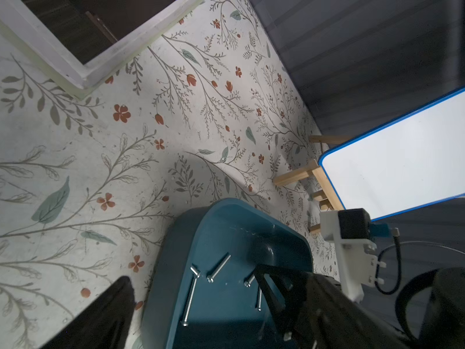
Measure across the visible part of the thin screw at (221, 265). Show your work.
Physical size ≈ 4.2 cm
Edge pixels: (208, 281), (231, 255)
Size in pixels = √((231 - 208)² + (281 - 255)²) = 35 px
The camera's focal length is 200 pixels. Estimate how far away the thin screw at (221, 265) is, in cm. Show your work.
Distance from the camera = focal length · physical size / size in pixels = 200 · 4.2 / 35 = 24.0 cm
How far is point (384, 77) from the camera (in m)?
0.43
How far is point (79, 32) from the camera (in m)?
0.13
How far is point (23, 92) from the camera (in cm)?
14.1
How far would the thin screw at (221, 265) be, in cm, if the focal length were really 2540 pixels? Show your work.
Distance from the camera = focal length · physical size / size in pixels = 2540 · 4.2 / 35 = 304.8 cm
